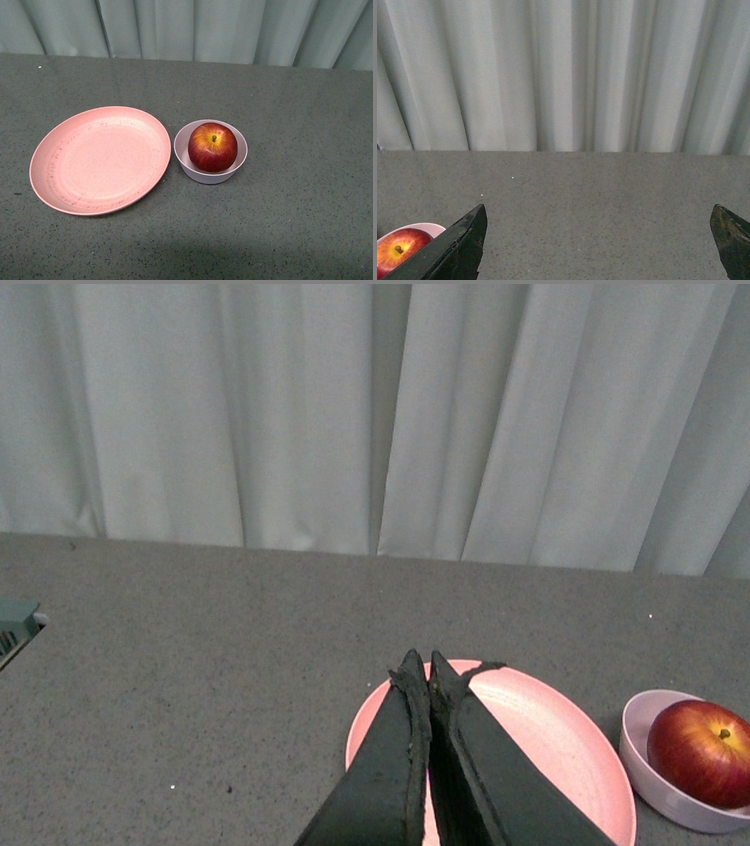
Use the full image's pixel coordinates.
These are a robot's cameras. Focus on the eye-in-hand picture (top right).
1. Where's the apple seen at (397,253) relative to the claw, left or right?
Left
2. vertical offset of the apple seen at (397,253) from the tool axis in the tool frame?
Down 8.5 in
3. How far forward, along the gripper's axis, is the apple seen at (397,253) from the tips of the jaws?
6.1 in
